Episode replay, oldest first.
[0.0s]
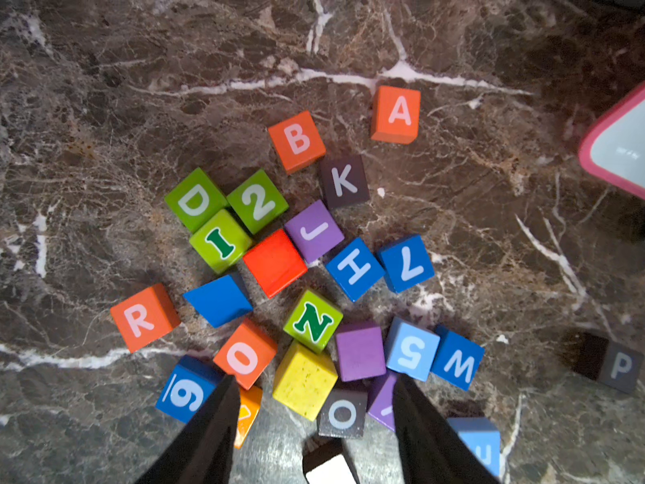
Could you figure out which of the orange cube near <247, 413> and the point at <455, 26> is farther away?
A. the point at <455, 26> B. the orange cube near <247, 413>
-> A. the point at <455, 26>
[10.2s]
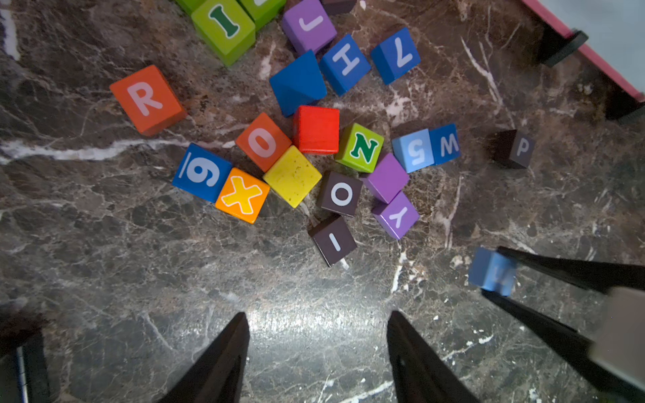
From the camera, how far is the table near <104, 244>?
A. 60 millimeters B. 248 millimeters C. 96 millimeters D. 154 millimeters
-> D. 154 millimeters
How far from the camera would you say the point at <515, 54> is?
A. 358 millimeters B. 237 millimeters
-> B. 237 millimeters
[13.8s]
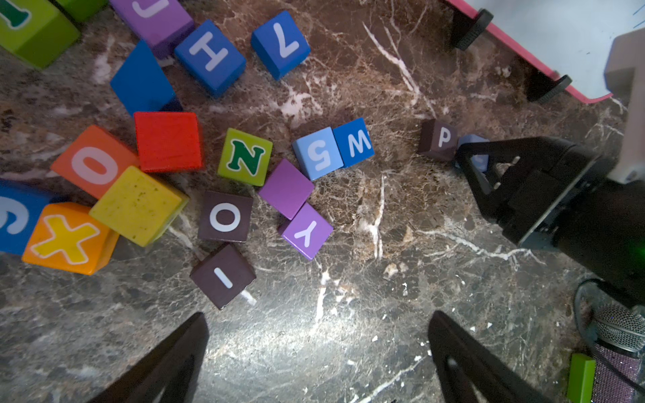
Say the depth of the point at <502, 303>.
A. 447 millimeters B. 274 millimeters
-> B. 274 millimeters
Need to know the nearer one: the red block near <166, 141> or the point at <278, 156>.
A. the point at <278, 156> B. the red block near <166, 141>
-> B. the red block near <166, 141>
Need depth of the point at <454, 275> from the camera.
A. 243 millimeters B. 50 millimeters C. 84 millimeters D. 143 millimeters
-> A. 243 millimeters
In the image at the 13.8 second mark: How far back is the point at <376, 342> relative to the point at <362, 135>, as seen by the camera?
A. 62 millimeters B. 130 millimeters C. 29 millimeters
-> C. 29 millimeters
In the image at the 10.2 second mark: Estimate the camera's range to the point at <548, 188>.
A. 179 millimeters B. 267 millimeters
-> B. 267 millimeters
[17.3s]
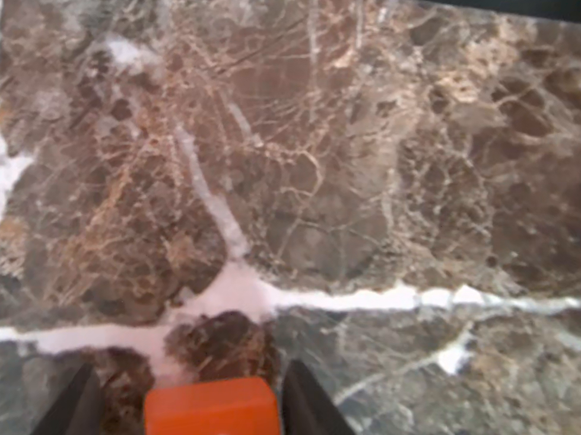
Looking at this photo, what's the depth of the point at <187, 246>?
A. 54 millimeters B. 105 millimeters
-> B. 105 millimeters
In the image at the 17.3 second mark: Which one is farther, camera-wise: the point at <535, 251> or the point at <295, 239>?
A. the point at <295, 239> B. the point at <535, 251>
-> B. the point at <535, 251>
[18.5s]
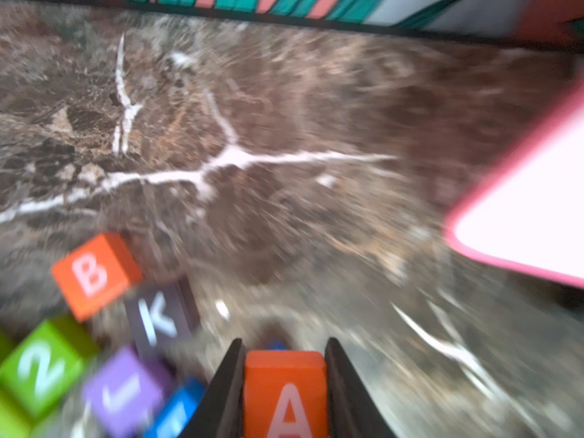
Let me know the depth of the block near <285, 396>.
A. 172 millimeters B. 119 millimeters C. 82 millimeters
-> C. 82 millimeters
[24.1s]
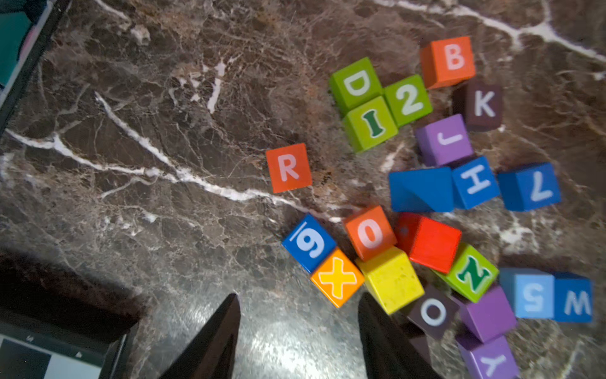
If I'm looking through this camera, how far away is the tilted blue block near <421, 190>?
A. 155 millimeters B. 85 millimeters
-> A. 155 millimeters
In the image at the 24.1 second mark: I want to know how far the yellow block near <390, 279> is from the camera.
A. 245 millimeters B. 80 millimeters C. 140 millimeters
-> C. 140 millimeters
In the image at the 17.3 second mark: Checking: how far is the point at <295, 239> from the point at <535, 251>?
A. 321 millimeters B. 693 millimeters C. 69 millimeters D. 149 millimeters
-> C. 69 millimeters
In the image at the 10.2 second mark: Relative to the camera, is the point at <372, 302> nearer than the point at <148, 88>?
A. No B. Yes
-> A. No
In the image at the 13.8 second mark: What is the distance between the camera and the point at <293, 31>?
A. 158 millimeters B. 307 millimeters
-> A. 158 millimeters
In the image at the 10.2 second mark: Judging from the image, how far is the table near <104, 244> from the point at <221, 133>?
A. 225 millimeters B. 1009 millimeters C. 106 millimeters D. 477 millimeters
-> C. 106 millimeters
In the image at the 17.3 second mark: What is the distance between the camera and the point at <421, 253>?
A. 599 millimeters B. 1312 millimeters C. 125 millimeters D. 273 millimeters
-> C. 125 millimeters
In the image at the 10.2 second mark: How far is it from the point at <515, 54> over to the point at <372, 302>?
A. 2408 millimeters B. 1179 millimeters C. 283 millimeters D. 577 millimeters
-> C. 283 millimeters
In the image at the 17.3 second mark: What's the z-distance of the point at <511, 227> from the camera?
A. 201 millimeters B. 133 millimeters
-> B. 133 millimeters
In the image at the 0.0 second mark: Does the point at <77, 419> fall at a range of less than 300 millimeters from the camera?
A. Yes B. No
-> A. Yes
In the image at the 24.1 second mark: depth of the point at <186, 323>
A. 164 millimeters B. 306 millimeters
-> A. 164 millimeters
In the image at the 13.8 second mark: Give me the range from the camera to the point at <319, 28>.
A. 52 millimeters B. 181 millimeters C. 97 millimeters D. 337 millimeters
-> B. 181 millimeters
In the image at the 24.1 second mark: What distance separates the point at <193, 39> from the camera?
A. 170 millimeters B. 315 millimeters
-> A. 170 millimeters
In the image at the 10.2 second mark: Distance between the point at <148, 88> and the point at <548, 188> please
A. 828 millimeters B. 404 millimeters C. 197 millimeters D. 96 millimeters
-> B. 404 millimeters
